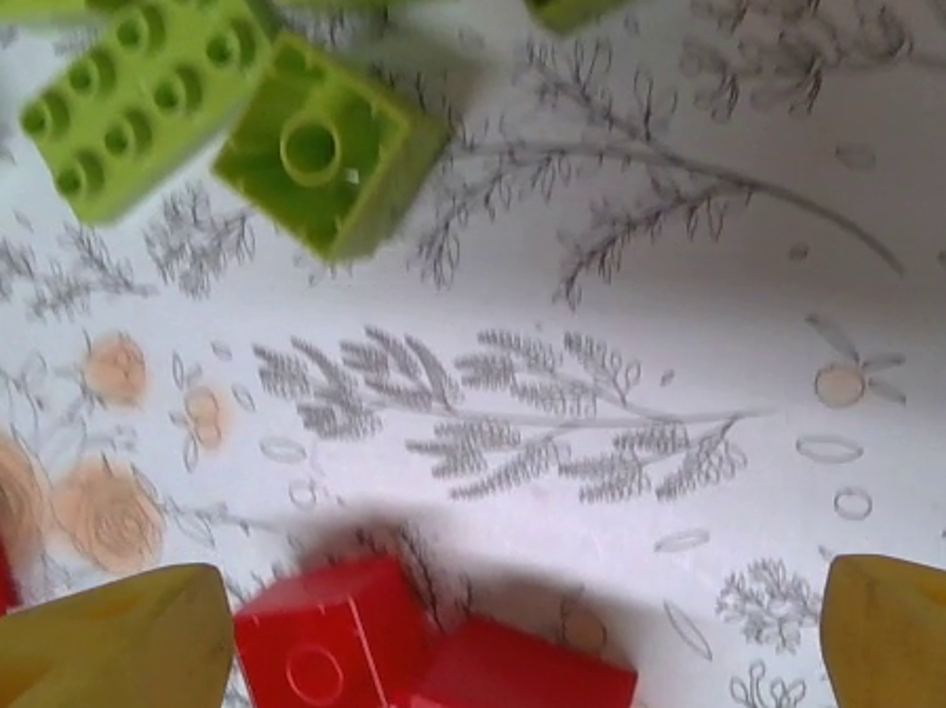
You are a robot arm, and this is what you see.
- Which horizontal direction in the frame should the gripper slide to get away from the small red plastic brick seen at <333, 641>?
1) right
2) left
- 1)
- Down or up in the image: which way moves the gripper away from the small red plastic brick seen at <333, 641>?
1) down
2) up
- 2)
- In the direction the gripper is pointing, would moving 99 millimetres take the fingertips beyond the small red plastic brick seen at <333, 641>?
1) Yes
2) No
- 1)
